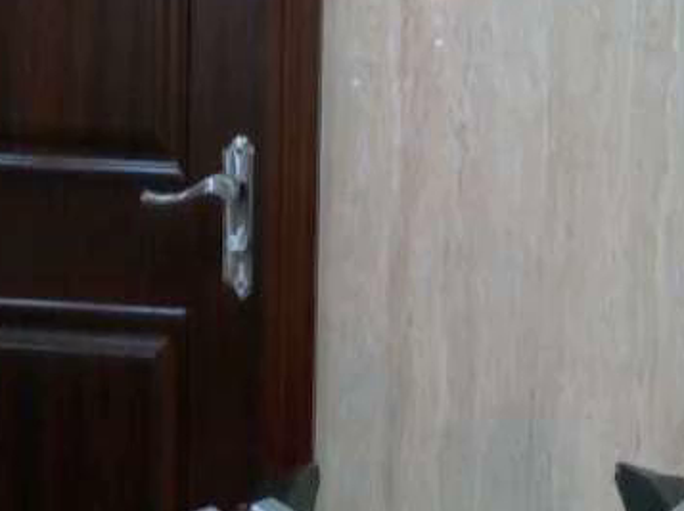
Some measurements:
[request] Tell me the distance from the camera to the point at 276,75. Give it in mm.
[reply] 684
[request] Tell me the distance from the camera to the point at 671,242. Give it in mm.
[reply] 635
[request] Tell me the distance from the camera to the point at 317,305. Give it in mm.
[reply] 690
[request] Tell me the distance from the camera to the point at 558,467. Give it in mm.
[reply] 667
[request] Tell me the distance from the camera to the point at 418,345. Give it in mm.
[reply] 686
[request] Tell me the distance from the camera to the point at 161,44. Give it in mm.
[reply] 822
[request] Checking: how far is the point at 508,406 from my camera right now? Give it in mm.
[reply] 673
